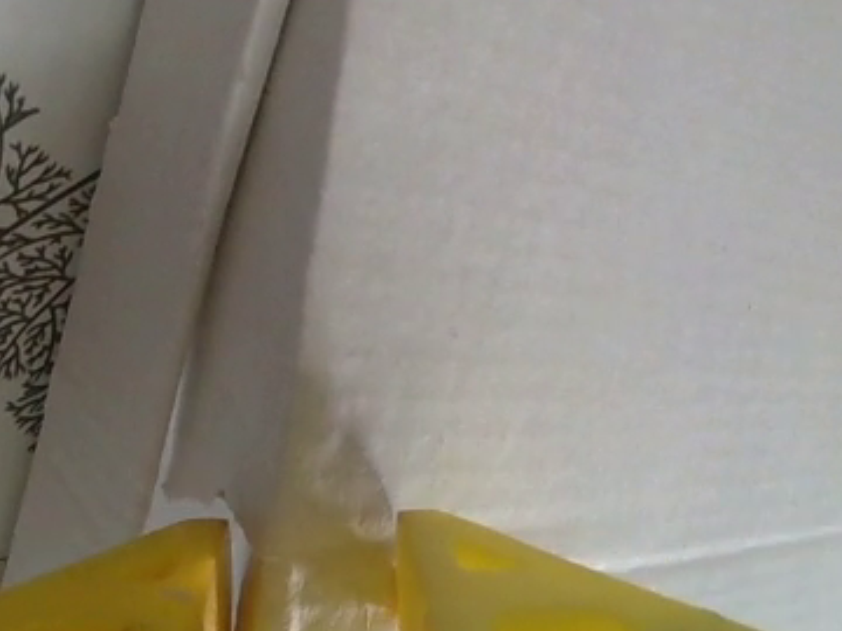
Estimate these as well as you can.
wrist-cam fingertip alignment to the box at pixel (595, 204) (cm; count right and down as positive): 3.3, -2.8
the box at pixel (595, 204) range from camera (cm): 10.7
